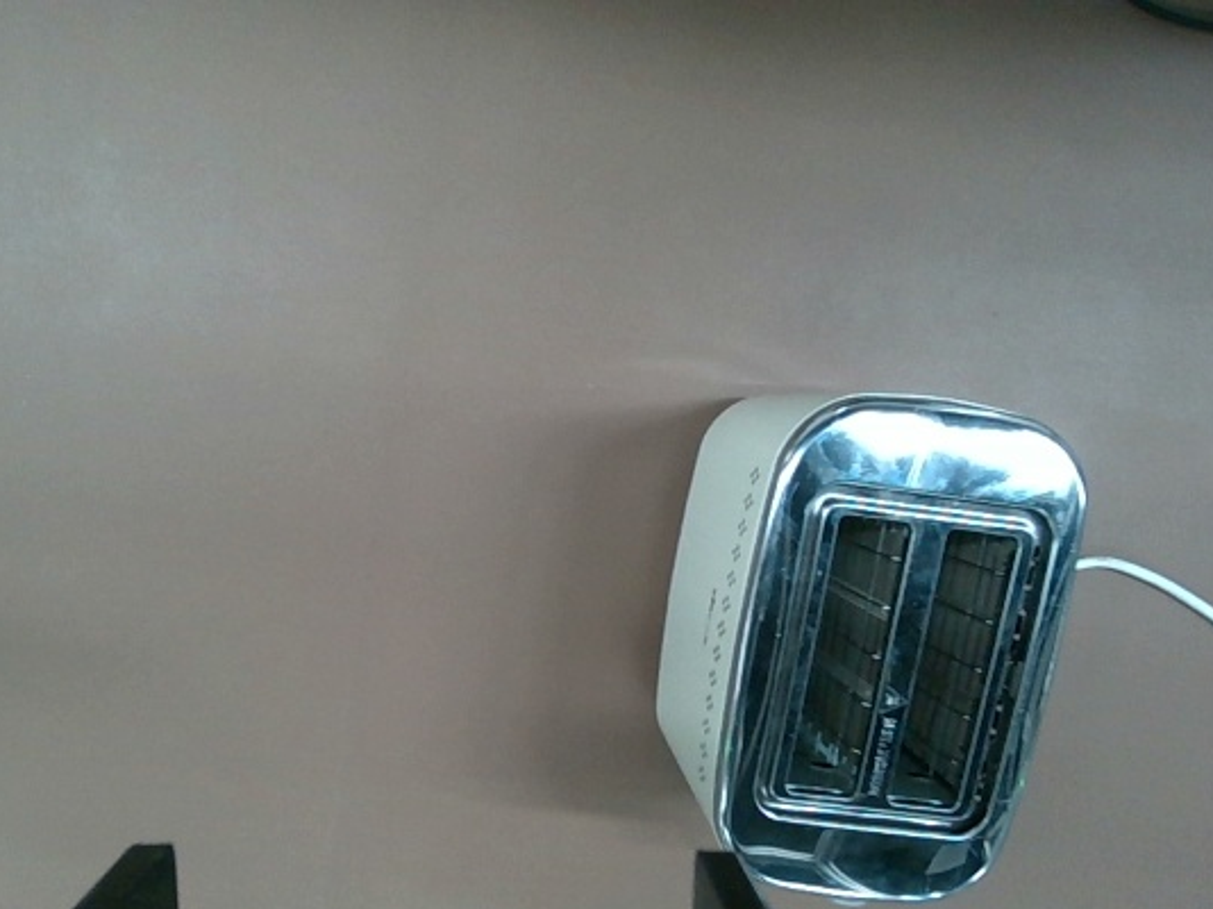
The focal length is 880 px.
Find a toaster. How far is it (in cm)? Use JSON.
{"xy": [882, 544], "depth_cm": 41.9}
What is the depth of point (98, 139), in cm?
53.7
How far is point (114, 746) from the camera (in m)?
0.60
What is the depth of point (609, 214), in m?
0.55
